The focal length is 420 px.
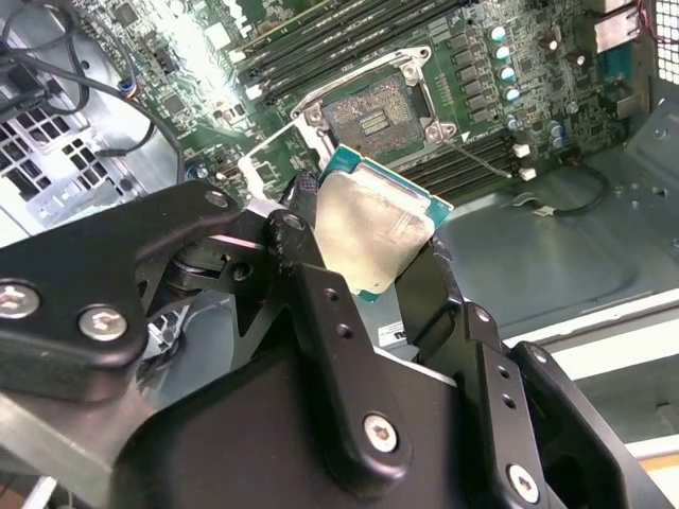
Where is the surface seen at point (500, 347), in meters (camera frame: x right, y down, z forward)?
(0.042, 0.025, 0.109)

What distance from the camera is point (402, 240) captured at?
0.481ft

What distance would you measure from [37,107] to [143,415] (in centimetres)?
31.4

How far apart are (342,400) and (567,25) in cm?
29.4

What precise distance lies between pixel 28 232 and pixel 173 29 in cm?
15.9

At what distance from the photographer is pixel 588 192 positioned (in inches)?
11.11

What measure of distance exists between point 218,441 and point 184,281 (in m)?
0.050

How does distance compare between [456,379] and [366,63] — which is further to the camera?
[366,63]

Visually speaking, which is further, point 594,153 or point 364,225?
point 594,153

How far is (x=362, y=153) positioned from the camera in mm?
308

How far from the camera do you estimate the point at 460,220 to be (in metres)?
0.330

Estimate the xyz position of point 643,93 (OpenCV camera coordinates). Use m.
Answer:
(0.191, -0.099, 0.259)

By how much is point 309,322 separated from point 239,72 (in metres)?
0.242

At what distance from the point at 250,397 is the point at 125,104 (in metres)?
0.311

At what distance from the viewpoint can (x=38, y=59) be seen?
0.259 m

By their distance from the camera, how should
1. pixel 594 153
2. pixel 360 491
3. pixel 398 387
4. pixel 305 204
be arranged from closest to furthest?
pixel 360 491 < pixel 398 387 < pixel 305 204 < pixel 594 153

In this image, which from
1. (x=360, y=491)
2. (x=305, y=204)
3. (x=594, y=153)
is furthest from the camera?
(x=594, y=153)

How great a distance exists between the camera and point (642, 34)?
0.238 m

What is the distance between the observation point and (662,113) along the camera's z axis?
0.239 meters

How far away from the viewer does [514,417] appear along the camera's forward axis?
81 millimetres

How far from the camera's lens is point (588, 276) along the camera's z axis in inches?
9.24

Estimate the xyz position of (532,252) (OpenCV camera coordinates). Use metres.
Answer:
(0.125, 0.000, 0.269)

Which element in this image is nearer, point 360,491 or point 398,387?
point 360,491
